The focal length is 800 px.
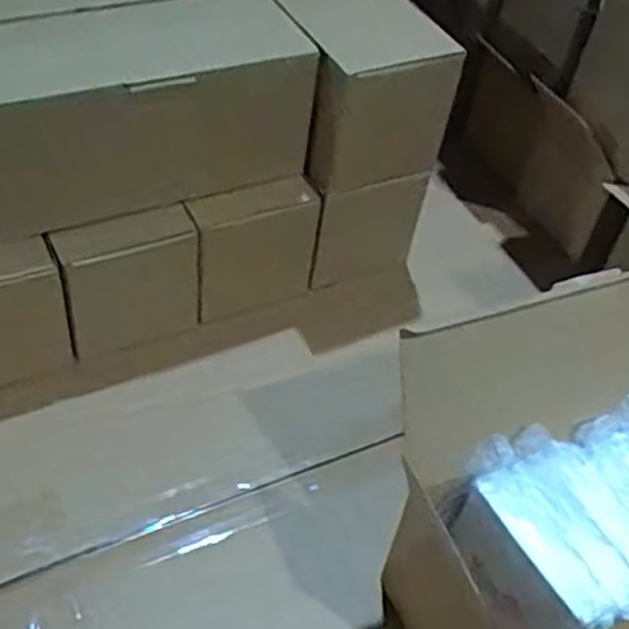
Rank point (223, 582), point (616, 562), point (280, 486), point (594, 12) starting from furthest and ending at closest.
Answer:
point (594, 12) > point (280, 486) > point (223, 582) > point (616, 562)

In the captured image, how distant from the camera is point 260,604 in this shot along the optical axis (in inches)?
17.97

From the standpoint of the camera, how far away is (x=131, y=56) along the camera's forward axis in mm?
551

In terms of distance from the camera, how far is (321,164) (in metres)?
0.553

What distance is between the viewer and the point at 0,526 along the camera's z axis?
1.507 feet

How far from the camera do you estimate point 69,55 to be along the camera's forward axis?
0.521 metres

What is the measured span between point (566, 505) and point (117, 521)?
0.829ft

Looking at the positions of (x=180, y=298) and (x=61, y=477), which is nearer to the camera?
(x=61, y=477)

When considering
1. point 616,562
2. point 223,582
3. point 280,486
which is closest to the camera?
point 616,562

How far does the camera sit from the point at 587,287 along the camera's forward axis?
0.410 metres

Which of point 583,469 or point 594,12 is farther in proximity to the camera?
point 594,12

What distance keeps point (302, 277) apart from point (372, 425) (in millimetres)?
133

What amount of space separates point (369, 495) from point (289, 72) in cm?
26.9

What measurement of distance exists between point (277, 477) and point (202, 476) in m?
0.048

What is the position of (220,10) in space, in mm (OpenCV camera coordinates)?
(-65, -209, 548)

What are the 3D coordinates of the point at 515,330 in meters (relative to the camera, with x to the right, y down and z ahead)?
(0.099, 0.008, 0.403)

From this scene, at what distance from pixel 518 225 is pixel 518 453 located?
313 millimetres

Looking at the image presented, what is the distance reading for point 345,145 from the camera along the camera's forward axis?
0.549m

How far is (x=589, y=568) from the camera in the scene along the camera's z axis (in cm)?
38.9

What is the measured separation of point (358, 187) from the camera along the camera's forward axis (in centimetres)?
57.8

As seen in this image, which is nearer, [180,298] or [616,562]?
[616,562]

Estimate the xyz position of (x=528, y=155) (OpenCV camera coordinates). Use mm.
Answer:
(174, -130, 661)

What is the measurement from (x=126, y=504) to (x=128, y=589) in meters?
0.050
